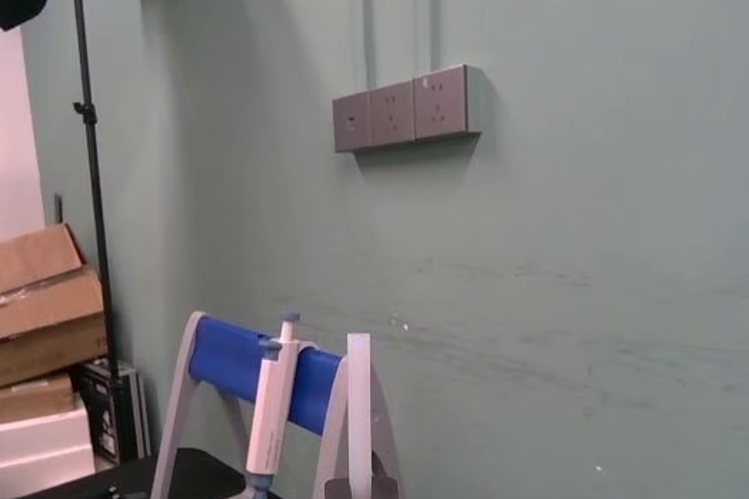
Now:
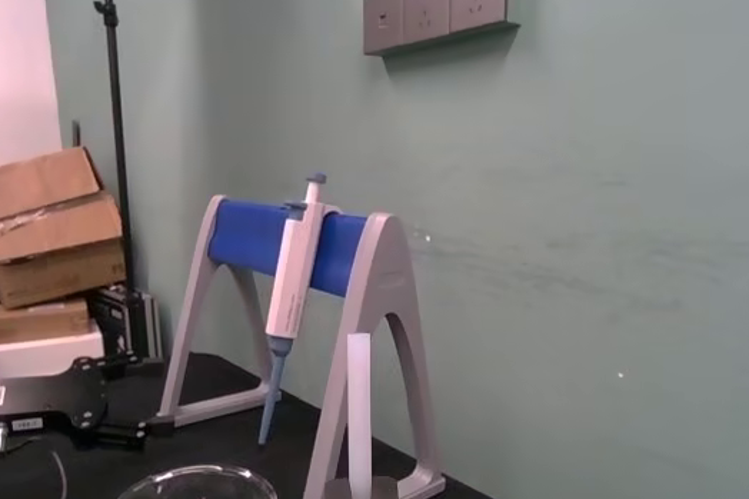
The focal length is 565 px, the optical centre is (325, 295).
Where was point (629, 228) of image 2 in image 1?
[596, 327]
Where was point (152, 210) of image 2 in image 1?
[135, 285]
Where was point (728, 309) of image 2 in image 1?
[694, 409]
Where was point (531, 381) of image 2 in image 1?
[512, 471]
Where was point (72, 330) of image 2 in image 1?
[56, 409]
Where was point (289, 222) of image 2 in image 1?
[265, 362]
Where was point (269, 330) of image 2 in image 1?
[250, 466]
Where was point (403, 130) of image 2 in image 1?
[377, 224]
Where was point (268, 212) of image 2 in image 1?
[245, 338]
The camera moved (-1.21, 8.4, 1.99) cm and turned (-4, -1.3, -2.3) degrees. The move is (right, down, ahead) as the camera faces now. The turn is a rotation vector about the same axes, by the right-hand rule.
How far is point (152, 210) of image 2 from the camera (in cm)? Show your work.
Match in image 1: (135, 285)
Lens distortion: small
Without the rotation = (135, 285) rotated by (4, 1.3, 2.3) degrees = (150, 238)
Parallax in y = 238 − 210 = 28 px
Pixels from centre = 238 − 295 = -57 px
Depth = (focal length × move down − pixels from centre × move ahead) / parallax = (565 × 8.4 − (-57) × 1.99) / 28 = (4746 − (-113.43)) / 28 = 4859.43 / 28 = 173.6 cm
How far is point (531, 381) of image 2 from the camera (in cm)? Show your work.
Match in image 1: (512, 471)
Lens distortion: small
Without the rotation = (512, 471) rotated by (4, 1.3, 2.3) degrees = (516, 437)
Parallax in y = 437 − 381 = 56 px
Pixels from centre = 437 − 295 = 142 px
Depth = (focal length × move down − pixels from centre × move ahead) / parallax = (565 × 8.4 − 142 × 1.99) / 56 = (4746 − 282.58) / 56 = 4463.42 / 56 = 79.7 cm
